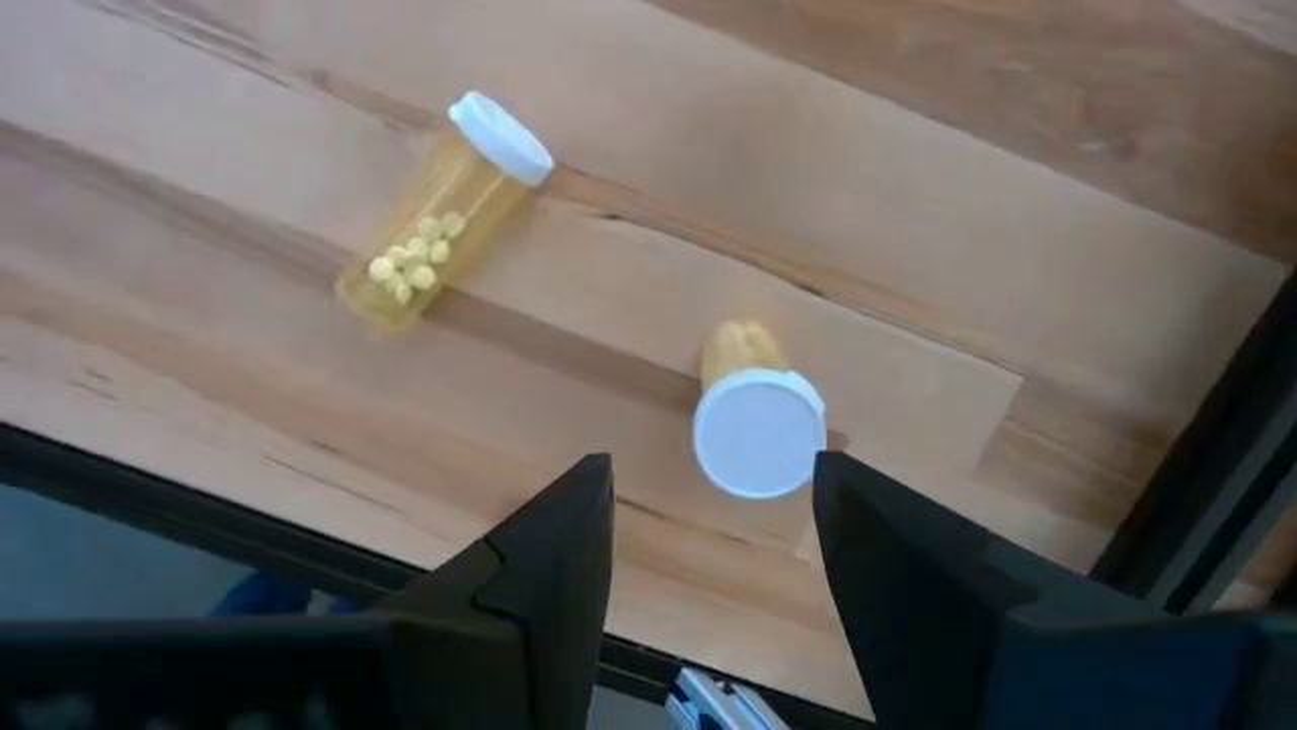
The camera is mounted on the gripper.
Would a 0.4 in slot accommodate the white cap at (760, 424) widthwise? No
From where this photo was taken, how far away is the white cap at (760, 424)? 135 mm
